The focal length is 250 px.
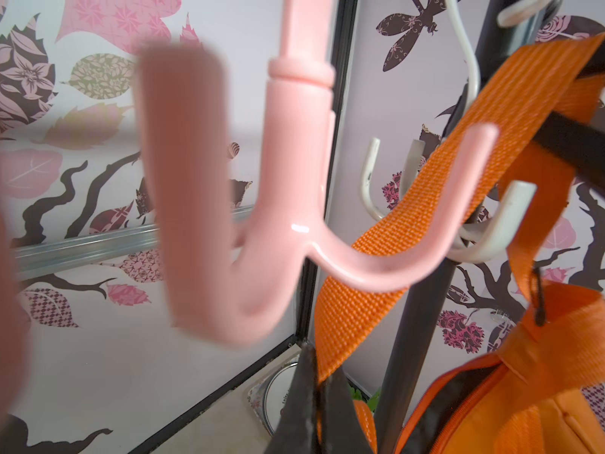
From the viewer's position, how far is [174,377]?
576 mm

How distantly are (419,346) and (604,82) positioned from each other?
0.166m

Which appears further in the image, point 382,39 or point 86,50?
point 382,39

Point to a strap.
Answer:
(357, 314)

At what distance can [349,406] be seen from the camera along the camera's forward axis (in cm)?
6.6

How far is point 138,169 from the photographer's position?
1.283 ft

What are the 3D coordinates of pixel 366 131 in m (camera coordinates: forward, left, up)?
(0.610, -0.158, 0.221)

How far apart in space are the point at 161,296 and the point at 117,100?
0.321 m

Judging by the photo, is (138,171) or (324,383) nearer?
(324,383)

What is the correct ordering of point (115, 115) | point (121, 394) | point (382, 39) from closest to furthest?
point (115, 115), point (121, 394), point (382, 39)

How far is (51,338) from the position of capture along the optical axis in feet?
1.292

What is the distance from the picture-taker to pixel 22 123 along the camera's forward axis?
294 mm

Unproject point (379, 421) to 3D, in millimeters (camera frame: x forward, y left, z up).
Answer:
(217, -65, -154)

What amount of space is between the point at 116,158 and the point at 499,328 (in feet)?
2.329

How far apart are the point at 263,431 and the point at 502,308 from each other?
21.67 inches

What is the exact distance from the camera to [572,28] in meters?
0.347

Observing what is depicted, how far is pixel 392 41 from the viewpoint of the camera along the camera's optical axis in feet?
1.750

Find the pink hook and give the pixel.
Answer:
(293, 177)

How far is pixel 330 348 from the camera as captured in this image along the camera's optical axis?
0.275ft
